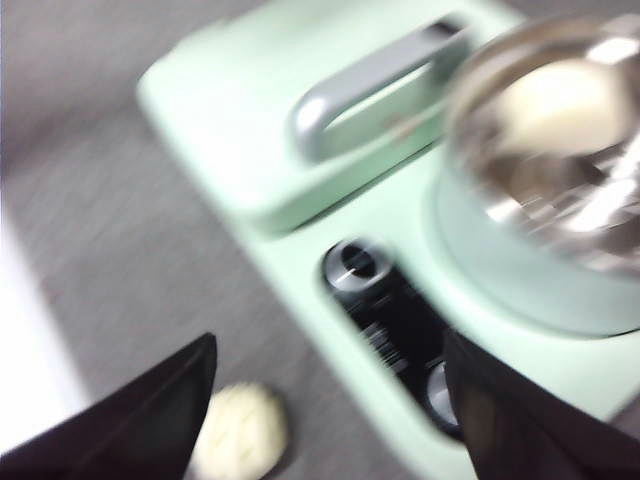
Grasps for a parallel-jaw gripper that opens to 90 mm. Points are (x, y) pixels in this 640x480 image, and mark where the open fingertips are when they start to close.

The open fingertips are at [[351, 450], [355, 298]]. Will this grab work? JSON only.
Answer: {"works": false, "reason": "finger_hits_object"}

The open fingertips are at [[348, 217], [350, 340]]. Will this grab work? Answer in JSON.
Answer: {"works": true}

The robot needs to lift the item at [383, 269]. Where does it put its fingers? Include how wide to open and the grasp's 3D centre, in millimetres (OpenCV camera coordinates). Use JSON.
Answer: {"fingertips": [[354, 233], [362, 319]], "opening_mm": 55, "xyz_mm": [18, 21, 266]}

